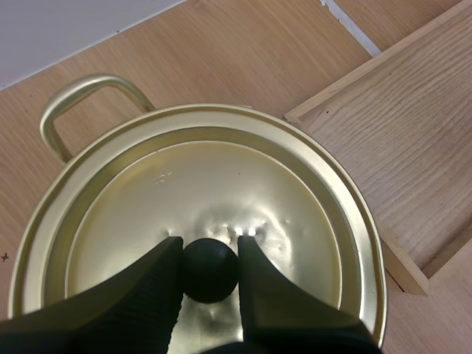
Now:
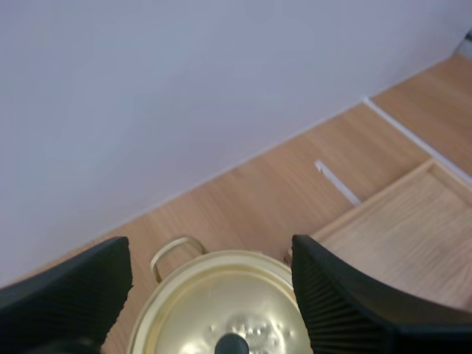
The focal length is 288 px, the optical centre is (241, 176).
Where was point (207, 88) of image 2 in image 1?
out of view
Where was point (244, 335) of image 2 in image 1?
[227, 240]
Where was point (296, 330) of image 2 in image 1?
[312, 227]
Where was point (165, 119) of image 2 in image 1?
out of view
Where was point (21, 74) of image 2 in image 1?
out of view
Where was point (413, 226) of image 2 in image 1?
[450, 84]
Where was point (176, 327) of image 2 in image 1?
[107, 233]
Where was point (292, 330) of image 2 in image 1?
[306, 228]
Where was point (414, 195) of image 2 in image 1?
[454, 41]
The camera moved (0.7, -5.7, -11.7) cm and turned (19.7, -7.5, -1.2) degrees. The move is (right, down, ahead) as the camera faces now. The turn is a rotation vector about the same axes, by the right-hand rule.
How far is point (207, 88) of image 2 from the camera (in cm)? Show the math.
Same point in image 1: out of view, so can't triangulate
Depth ≈ 28.0 cm
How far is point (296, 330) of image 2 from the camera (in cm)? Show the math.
Same point in image 1: (312, 227)
Lens distortion: small
With the camera's turn undone = (312, 227) rotated by (-19.7, 7.5, 1.2) degrees = (365, 348)
Parallax in x = 365 - 296 = 69 px
Pixels from centre = 365 - 241 = 124 px
Depth = (focal length * move right - pixels from centre * move ahead) / parallax = (288 * 0.7 - 124 * (-11.7)) / 69 = (201.6 - (-1450.8)) / 69 = 1652.4 / 69 = 23.9 cm
